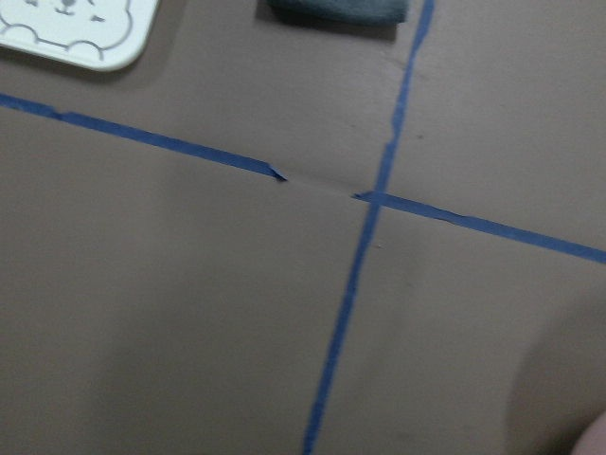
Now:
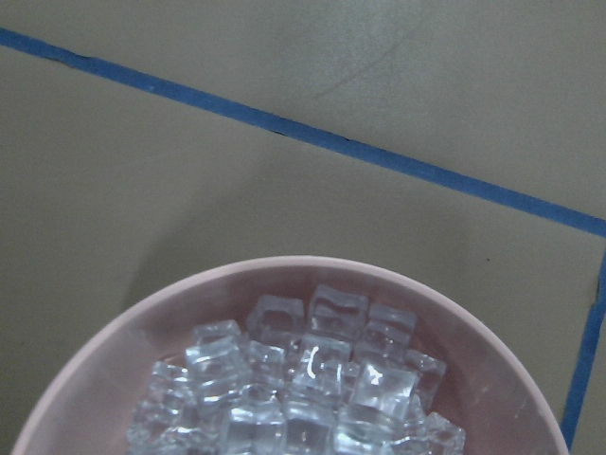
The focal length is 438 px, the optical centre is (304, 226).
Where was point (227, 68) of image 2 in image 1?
[568, 218]
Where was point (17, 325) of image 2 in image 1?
[443, 418]
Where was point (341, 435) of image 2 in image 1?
out of view
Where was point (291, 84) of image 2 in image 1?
out of view
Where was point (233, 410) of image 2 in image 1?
out of view
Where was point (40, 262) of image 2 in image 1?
[453, 370]
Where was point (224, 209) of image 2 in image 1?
[578, 324]
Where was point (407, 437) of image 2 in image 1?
out of view
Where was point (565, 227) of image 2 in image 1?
out of view
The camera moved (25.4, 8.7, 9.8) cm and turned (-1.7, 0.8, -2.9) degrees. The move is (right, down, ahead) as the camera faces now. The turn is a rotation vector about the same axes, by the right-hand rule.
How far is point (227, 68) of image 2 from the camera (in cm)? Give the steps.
Match in image 1: (568, 218)
Lens distortion: small
Without the rotation = (568, 218) rotated by (1.7, -0.8, 2.9) degrees = (560, 218)
Parallax in x = 560 − 227 = 333 px
Pixels from centre = 560 − 304 = 256 px
Depth = (focal length × move right − pixels from centre × move ahead) ÷ parallax = (438 × 25.4 − 256 × 9.8) ÷ 333 = (11125.2 − 2508.8) ÷ 333 = 8616.4 ÷ 333 = 25.9 cm
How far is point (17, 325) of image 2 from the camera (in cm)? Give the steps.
Match in image 1: (443, 418)
Lens distortion: small
Without the rotation = (443, 418) rotated by (1.7, -0.8, 2.9) degrees = (425, 408)
Parallax in x = 425 − 17 = 408 px
Pixels from centre = 425 − 304 = 121 px
Depth = (focal length × move right − pixels from centre × move ahead) ÷ parallax = (438 × 25.4 − 121 × 9.8) ÷ 408 = (11125.2 − 1185.8) ÷ 408 = 9939.4 ÷ 408 = 24.4 cm
